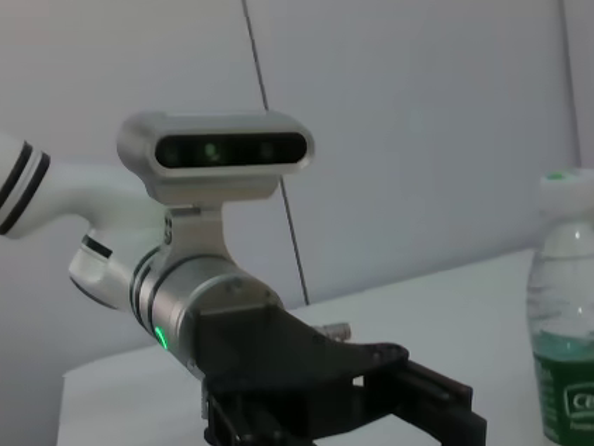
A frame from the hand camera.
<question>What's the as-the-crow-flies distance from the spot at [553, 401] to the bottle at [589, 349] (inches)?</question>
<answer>Around 1.5 in</answer>
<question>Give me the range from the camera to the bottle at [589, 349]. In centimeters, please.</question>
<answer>Around 43.8 cm</answer>
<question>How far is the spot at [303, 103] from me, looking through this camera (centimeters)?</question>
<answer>Around 89.8 cm</answer>
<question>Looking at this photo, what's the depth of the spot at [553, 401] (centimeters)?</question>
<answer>Around 45.5 cm</answer>
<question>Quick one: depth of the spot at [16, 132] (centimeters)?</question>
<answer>Around 84.5 cm</answer>
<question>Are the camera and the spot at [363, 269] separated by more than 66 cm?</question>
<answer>Yes</answer>
